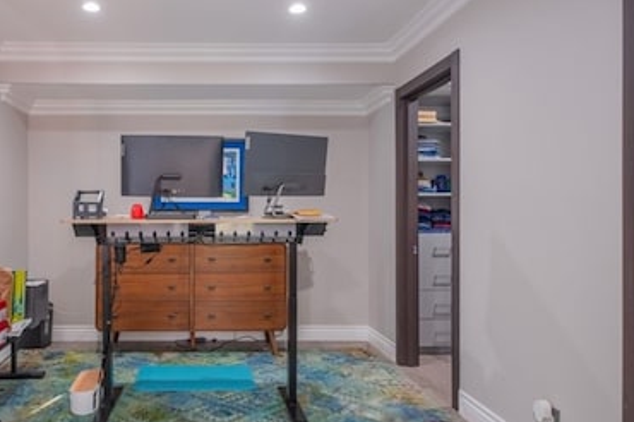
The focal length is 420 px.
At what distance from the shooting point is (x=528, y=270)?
2.33 meters

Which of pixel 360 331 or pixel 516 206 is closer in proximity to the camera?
pixel 516 206

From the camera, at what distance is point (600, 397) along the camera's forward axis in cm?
198

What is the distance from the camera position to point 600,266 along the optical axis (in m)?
1.98

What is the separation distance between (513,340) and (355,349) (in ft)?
6.30

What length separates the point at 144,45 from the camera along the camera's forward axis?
315 centimetres

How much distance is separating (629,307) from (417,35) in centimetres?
224

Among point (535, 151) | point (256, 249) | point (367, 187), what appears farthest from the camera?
point (367, 187)

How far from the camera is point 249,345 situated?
3.95 metres

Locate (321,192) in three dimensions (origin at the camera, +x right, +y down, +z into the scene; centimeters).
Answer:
(-2, -18, 431)

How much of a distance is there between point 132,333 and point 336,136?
283 centimetres

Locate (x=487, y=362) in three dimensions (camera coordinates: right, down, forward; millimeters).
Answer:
(911, 863, 2633)

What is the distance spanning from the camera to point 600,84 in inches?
77.7

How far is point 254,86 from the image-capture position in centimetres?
352

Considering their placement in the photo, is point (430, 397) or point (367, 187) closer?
point (430, 397)

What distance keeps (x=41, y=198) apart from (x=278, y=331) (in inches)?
105

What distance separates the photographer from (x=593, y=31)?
2002 mm

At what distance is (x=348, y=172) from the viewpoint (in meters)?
4.39

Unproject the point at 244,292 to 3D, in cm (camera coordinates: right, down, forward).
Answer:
(-70, 74, 371)

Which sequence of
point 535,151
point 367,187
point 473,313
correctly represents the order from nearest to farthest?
1. point 535,151
2. point 473,313
3. point 367,187

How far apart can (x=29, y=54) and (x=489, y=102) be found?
11.0 ft

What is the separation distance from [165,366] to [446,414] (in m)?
1.97

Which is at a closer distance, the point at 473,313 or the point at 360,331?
the point at 473,313
